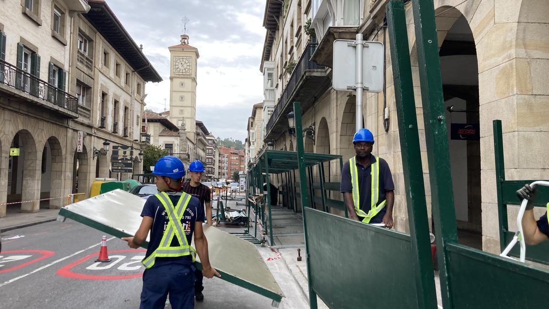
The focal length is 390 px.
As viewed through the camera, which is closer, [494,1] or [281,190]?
[494,1]

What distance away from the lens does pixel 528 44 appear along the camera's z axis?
5.06 meters

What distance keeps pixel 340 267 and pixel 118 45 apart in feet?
107

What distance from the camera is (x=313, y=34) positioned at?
51.8 feet

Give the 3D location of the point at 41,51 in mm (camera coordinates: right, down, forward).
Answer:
(-11959, -5268, 20266)

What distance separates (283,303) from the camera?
5301 mm

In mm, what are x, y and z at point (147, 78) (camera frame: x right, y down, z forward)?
(-12972, -7713, 40281)

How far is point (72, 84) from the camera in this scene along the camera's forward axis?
24.0 meters

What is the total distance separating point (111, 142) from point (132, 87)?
7.53m

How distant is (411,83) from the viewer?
5.33 ft

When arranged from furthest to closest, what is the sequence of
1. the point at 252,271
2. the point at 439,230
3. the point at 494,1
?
the point at 494,1 > the point at 252,271 > the point at 439,230

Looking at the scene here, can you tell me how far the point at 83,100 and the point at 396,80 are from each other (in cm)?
2855

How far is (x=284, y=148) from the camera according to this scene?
26734mm

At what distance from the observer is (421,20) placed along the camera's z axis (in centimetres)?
142

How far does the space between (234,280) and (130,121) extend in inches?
1363

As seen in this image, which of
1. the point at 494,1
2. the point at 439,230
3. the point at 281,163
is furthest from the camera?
the point at 281,163

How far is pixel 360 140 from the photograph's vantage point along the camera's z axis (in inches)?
179

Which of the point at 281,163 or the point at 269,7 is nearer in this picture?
the point at 281,163

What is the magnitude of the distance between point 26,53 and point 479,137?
66.6ft

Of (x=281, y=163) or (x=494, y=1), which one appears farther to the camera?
(x=281, y=163)

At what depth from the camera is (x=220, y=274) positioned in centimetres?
374

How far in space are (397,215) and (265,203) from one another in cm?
405

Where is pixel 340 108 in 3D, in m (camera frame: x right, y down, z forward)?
(2.13, -1.50, 12.80)
